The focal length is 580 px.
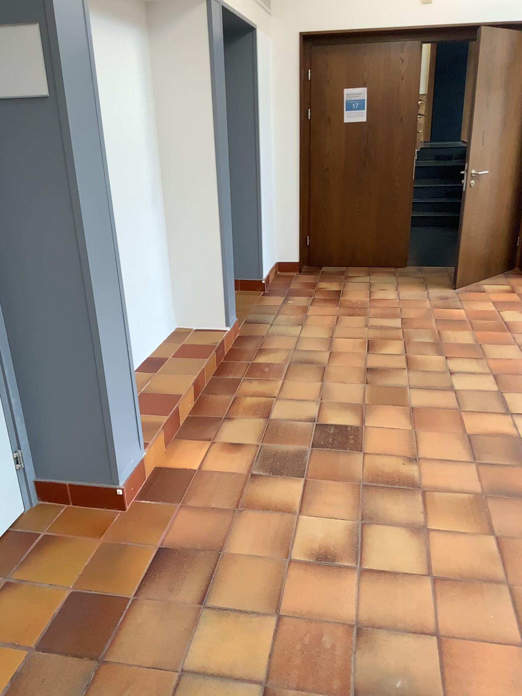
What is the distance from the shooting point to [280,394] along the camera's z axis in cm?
336

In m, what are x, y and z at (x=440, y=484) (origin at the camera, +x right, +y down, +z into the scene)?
(0.78, 0.62, 2.49)

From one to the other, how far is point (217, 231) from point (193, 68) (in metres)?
1.01

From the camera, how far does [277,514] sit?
234 cm

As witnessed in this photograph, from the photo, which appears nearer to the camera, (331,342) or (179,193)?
(179,193)

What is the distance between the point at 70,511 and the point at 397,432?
1.58m

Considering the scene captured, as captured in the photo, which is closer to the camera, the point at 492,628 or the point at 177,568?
the point at 492,628

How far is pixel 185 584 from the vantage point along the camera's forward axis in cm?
199

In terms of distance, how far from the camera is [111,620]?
1.86 m

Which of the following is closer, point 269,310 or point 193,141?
point 193,141

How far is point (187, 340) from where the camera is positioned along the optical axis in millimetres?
3959

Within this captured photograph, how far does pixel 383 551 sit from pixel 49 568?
1.21 m

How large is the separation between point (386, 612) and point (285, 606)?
1.06 feet

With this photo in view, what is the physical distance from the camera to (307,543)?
2170mm

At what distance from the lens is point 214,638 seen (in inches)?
70.3

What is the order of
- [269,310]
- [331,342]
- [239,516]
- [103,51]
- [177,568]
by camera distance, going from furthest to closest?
[269,310] → [331,342] → [103,51] → [239,516] → [177,568]

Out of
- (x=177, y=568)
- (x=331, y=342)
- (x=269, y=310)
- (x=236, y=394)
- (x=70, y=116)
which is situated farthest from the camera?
(x=269, y=310)

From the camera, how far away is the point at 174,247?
3.88 meters

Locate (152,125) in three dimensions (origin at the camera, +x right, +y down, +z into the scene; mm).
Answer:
(-662, -1325, 3564)

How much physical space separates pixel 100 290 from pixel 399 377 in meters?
2.01

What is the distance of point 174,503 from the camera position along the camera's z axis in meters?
2.42

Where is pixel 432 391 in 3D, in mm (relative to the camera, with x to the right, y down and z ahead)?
(990, 294, 3324)

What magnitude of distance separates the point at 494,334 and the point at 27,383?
10.5 ft
